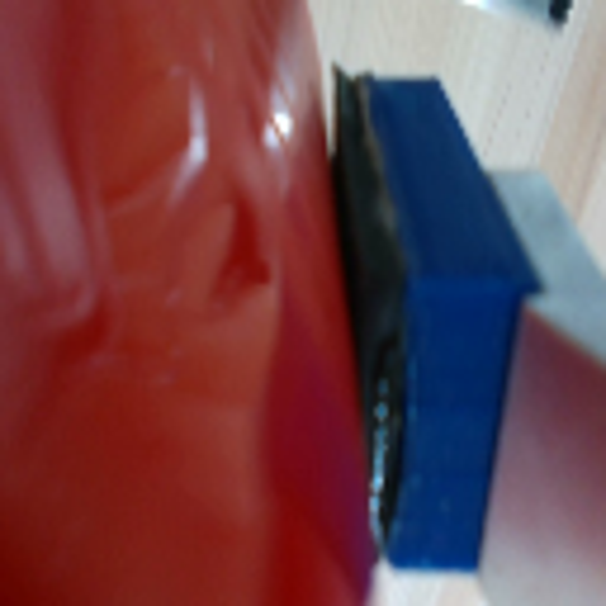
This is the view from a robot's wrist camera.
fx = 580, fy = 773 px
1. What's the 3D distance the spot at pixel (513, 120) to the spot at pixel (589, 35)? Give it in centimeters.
4.2 cm
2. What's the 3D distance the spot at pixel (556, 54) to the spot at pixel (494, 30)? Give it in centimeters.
3.0 cm
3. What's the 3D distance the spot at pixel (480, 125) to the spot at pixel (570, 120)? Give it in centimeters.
4.3 cm
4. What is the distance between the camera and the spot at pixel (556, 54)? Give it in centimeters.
27.6 cm
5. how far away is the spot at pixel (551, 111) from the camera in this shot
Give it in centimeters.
28.9 cm
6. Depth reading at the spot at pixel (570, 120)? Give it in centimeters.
29.1 cm
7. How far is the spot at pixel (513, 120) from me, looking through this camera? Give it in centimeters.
29.2 cm
